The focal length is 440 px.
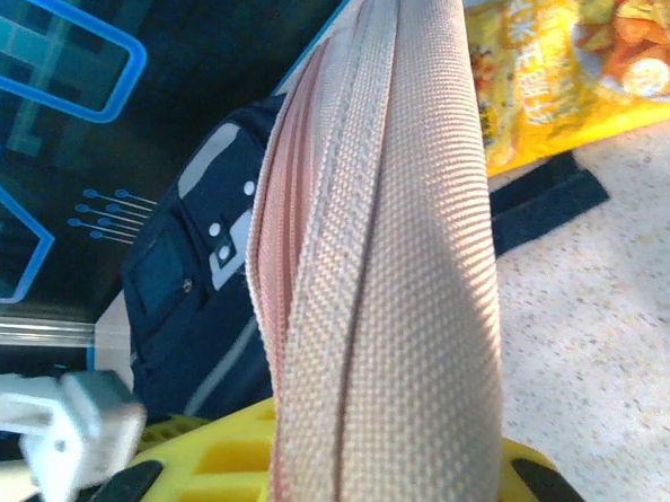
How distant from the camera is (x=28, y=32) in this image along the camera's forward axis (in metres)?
0.452

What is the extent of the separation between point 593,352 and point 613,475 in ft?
0.208

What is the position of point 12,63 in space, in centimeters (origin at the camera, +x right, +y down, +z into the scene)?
(-35.3, -20.5, 47.2)

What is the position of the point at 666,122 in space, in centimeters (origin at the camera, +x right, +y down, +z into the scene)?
(18.5, -7.2, 24.8)

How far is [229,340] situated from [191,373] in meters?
0.059

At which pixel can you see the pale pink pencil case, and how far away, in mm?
(394, 256), 58 mm

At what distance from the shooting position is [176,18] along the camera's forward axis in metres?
0.480

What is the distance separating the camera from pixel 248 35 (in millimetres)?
517

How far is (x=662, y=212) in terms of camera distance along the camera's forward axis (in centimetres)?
24.0

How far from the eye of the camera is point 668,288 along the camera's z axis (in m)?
0.232

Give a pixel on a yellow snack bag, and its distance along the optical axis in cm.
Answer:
(553, 76), 27.2 cm

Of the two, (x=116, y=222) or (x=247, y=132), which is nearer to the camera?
(x=247, y=132)

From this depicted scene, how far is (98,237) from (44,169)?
0.527ft

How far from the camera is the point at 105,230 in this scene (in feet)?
2.357

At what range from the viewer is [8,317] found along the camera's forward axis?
0.845m

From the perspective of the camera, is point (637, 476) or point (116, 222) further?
point (116, 222)

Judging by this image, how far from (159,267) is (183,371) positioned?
138mm

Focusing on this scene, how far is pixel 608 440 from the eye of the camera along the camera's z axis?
238 millimetres
